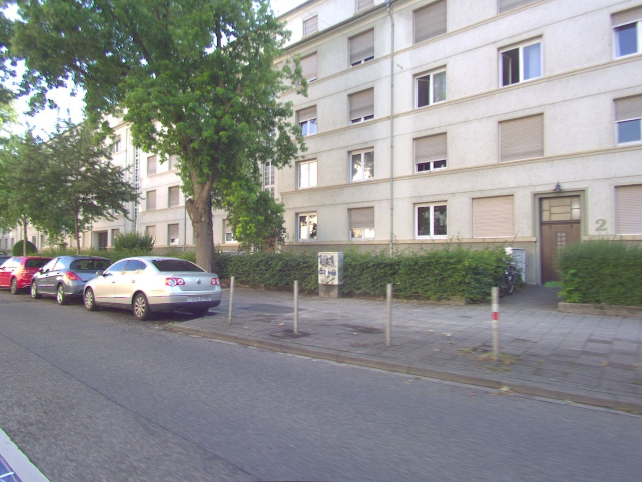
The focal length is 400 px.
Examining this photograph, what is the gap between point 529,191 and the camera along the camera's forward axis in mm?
16241

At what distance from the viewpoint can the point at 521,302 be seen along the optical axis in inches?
421

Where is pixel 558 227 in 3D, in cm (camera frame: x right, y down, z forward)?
(901, -50, 1598)

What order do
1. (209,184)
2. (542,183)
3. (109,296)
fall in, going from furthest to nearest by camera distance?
1. (542,183)
2. (209,184)
3. (109,296)

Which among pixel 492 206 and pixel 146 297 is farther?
pixel 492 206

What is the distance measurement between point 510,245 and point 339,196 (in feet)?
28.6

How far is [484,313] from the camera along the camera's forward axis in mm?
9122

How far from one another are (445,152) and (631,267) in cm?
1077

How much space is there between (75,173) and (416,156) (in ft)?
64.1

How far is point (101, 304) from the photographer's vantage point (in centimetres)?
1004

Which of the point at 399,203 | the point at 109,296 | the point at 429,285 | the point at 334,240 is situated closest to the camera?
the point at 109,296

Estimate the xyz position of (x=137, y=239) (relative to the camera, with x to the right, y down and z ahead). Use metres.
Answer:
(-13.65, -0.09, 28.74)

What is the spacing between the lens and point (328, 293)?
494 inches

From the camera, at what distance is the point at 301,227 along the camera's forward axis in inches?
951

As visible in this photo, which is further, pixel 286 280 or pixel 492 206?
pixel 492 206

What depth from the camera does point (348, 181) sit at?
21.6 metres

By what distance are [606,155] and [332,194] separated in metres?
11.8

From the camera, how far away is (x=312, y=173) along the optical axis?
23642 mm

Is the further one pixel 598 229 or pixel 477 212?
pixel 477 212

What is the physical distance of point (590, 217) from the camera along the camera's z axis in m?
15.1

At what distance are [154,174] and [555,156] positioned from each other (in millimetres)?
29634

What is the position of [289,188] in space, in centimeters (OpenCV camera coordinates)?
(-194, -306, 2393)

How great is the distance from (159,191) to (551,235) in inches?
1117
